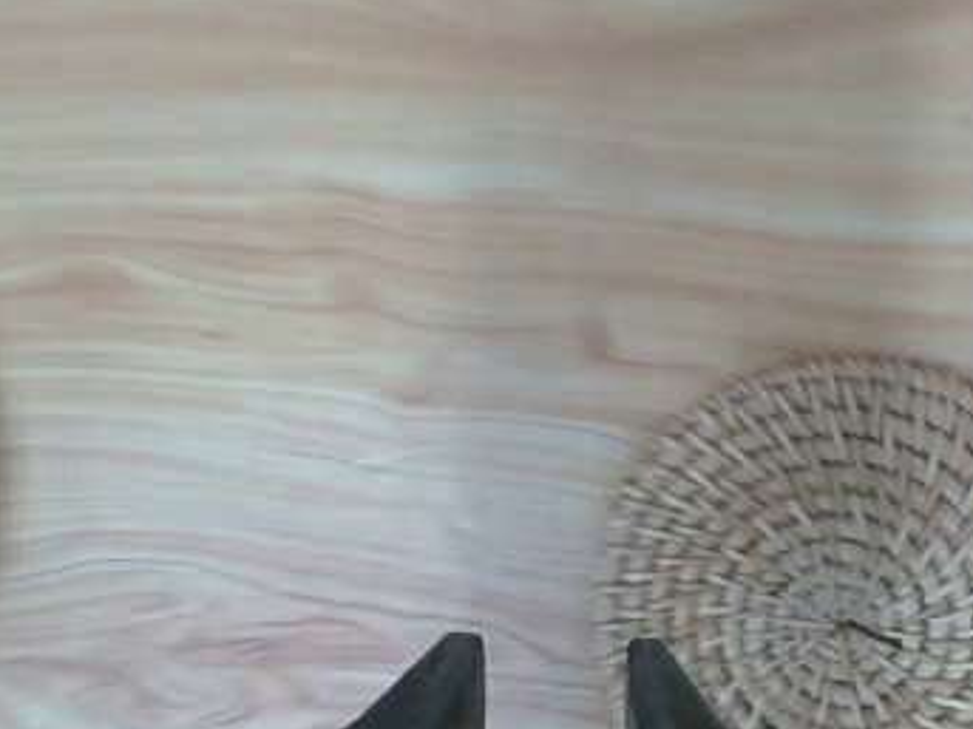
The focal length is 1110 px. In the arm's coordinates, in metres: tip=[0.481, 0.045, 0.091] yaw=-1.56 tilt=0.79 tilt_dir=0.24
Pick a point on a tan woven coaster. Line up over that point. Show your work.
Tan woven coaster: at (869, 554)
Spot straight below the gripper: (640, 587)
Error right in the image: about 0.042 m
Error up in the image: about 0.008 m
Image right, in the arm's axes = (cos(yaw), sin(yaw)) = (cos(-1.56), sin(-1.56)) = (0.011, -1.000)
Image up, in the arm's axes = (-sin(yaw), cos(yaw)) = (1.000, 0.011)
Move = error right * image right + error up * image up = 0.042 * (0.011, -1.000) + 0.008 * (1.000, 0.011) = (0.008, -0.042) m
Goal = tip + move = (0.481, 0.045) + (0.008, -0.042) = (0.489, 0.003) m
Length of the move = sqrt(0.008^2 + (-0.042)^2) = 0.043 m
Lined up to begin with (within 0.02 m)? 0.043 >= 0.02, so no
